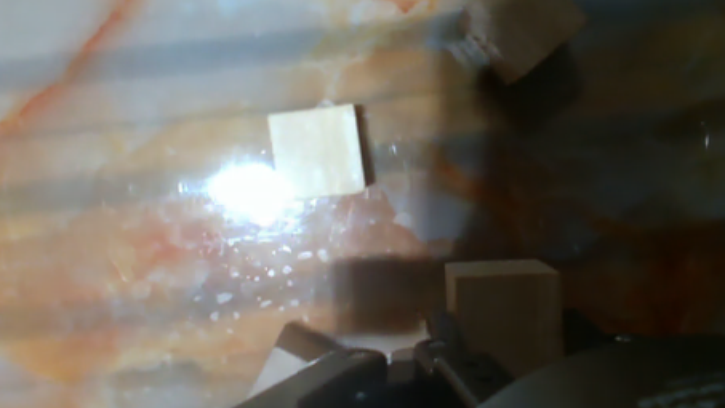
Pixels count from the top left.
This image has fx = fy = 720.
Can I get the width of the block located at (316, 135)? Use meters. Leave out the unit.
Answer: 0.028
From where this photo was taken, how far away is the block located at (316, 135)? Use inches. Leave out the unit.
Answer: 9.4
